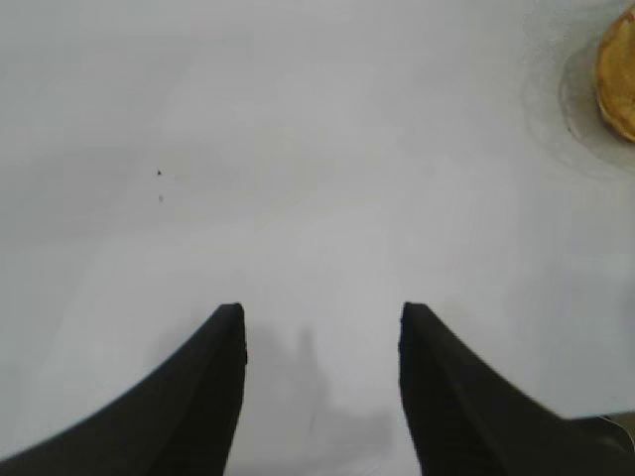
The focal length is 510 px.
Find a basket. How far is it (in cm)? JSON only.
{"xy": [616, 73], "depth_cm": 32.9}
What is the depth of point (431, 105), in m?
0.360
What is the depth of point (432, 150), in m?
0.352
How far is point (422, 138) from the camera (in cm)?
35.4
